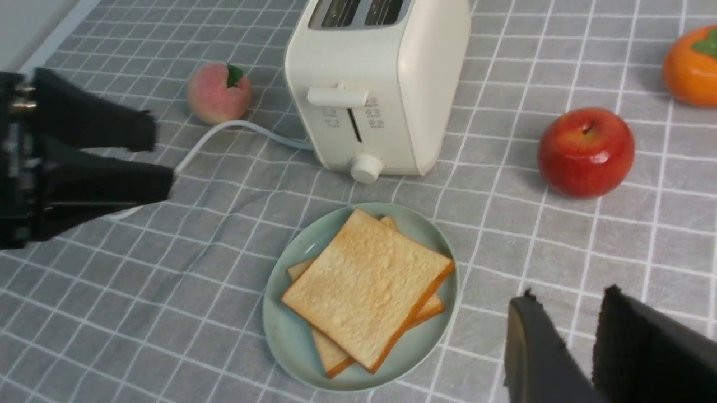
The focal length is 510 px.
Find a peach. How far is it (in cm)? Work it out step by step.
Location: (218, 92)
Opposite edges: (187, 99), (249, 84)
Span in pixels = √((249 - 187)² + (99 - 84)²) = 64 px
True span ≈ 7.9 cm
Distance = focal length × true span / span in pixels = 510 × 7.9 / 64 = 63.0 cm
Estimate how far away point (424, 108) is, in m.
0.459
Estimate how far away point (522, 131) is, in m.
0.544
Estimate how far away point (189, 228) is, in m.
0.592
